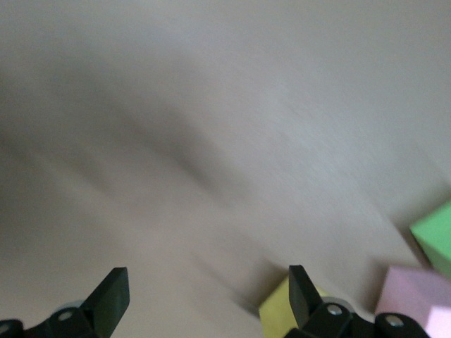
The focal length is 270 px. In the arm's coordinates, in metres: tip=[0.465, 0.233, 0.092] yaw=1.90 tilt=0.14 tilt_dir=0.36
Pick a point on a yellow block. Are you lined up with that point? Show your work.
Yellow block: at (274, 315)
Going straight down, the gripper lands at: (214, 208)
Gap right in the image ≈ 0.056 m
Gap up in the image ≈ -0.103 m
Image right, in the arm's axes = (cos(yaw), sin(yaw)) = (cos(1.90), sin(1.90)) = (-0.323, 0.946)
Image up, in the arm's axes = (-sin(yaw), cos(yaw)) = (-0.946, -0.323)
Move = gap right × image right + gap up × image up = 0.056 × (-0.323, 0.946) + (-0.103) × (-0.946, -0.323) = (0.079, 0.086) m
Target = tip + move = (0.465, 0.233) + (0.079, 0.086) = (0.544, 0.319) m
Distance to move = √(0.079² + 0.086²) = 0.117 m
Lined up (within 0.02 m)? 0.117 ≥ 0.02, so no
